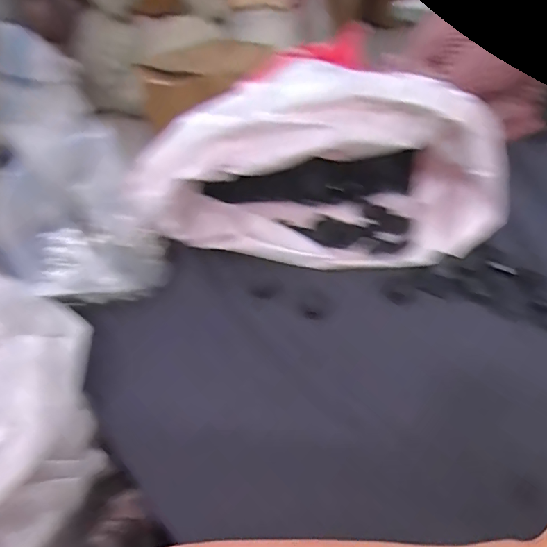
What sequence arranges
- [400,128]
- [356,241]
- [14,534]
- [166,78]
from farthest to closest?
[166,78] → [356,241] → [400,128] → [14,534]

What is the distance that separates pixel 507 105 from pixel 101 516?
86.3cm

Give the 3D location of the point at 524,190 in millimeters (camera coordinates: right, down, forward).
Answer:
(385, -127, 689)

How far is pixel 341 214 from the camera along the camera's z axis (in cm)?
65.2

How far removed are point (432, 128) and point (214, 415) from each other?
0.389 m

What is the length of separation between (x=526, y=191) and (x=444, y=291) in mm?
277

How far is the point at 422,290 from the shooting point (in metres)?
0.542

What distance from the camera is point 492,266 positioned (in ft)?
1.844

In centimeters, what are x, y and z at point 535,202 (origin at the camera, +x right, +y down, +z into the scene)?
(38.5, -10.5, 66.0)

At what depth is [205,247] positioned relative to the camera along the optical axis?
1.881 ft

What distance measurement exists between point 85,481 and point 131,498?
0.157 feet

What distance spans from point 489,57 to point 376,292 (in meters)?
0.484

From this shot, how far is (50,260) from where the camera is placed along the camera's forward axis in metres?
0.536

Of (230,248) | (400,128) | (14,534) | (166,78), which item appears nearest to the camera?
(14,534)

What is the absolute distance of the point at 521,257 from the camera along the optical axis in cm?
56.7

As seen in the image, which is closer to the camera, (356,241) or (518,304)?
(518,304)

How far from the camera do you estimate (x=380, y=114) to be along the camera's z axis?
477 mm

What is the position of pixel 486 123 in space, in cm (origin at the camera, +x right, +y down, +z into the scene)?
(25.0, -17.6, 52.5)

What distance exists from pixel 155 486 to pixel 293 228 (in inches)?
14.37

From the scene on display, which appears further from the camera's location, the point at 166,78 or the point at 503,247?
the point at 166,78

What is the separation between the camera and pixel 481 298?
52.9cm

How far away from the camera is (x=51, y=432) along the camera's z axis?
384mm

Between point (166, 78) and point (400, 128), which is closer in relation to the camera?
point (400, 128)
